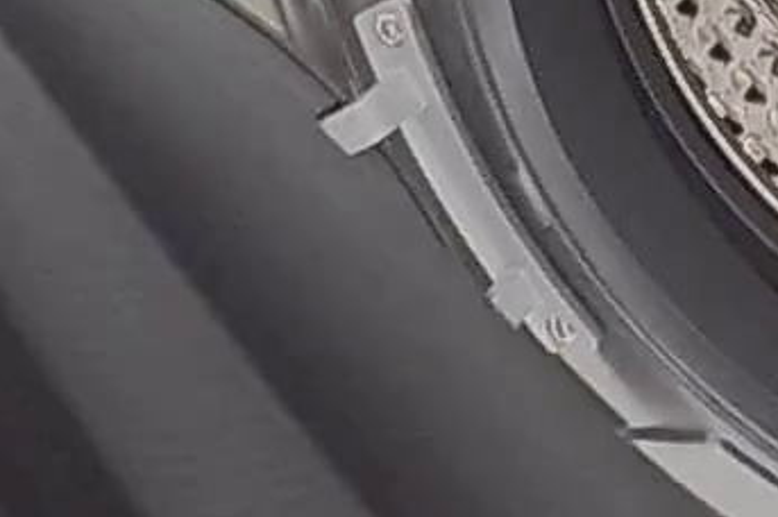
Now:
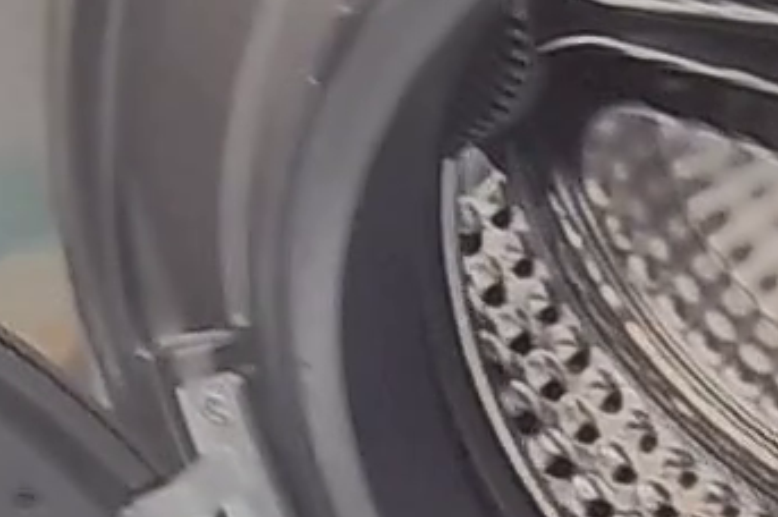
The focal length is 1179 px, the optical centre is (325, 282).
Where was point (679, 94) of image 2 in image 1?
out of view
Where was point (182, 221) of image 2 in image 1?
out of view
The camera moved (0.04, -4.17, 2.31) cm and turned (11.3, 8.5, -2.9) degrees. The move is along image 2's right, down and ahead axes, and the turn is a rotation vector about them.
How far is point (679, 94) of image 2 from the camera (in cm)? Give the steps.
Match in image 1: out of view, so can't triangulate
Estimated depth ≈ 52.8 cm
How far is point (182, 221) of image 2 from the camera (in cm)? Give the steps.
Match in image 1: out of view, so can't triangulate
Estimated depth ≈ 31.3 cm
